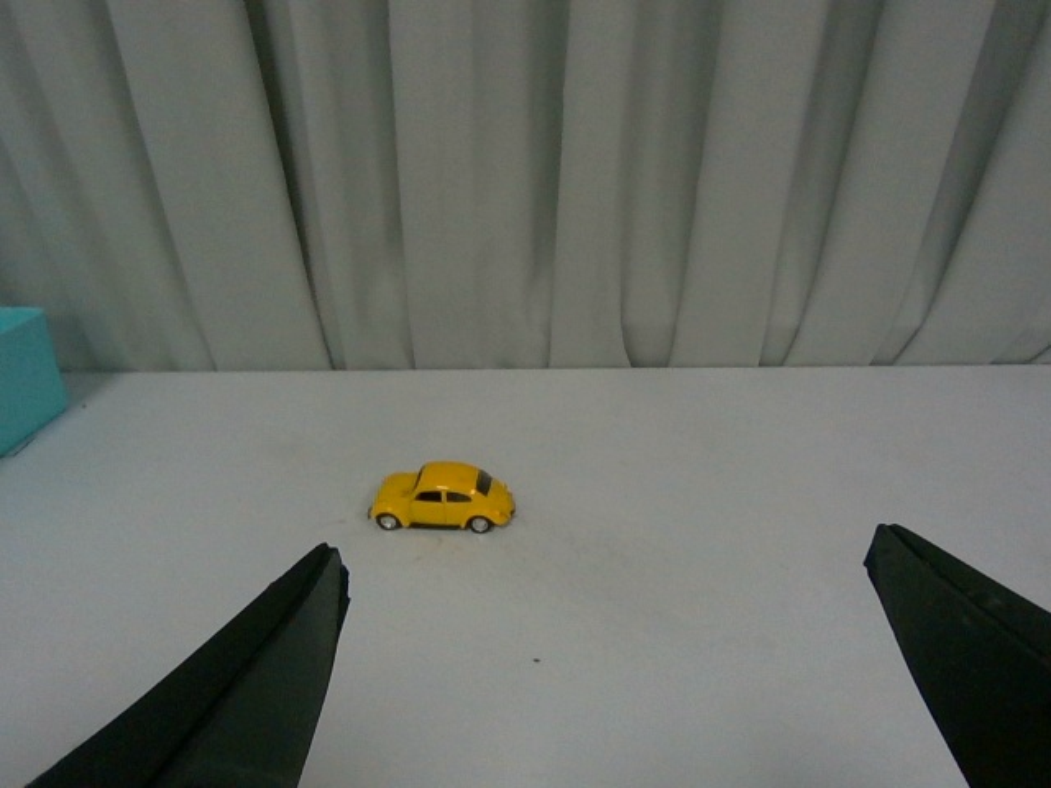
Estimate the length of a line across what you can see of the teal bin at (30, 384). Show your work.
Physical span ≈ 11.5 cm
Opposite edges: (33, 309), (33, 432)
Span in pixels = 432 - 309 = 123 px
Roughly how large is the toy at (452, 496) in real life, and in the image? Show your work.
Physical span ≈ 10.1 cm
Opposite edges: (377, 494), (513, 499)
Span in pixels = sqrt((513 - 377)^2 + (499 - 494)^2) = 136 px
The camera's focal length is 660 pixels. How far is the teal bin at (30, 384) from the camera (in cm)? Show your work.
Depth = focal length * physical span / span in pixels = 660 * 11.5 / 123 = 61.7 cm
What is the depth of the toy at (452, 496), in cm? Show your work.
Depth = focal length * physical span / span in pixels = 660 * 10.1 / 136 = 49.0 cm
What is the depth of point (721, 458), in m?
0.58
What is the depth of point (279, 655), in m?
0.08
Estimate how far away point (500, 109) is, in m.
0.54
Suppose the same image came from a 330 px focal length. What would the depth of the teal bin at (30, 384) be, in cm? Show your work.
Depth = focal length * physical span / span in pixels = 330 * 11.5 / 123 = 30.9 cm
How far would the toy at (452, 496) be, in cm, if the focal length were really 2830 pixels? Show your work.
Depth = focal length * physical span / span in pixels = 2830 * 10.1 / 136 = 210.2 cm
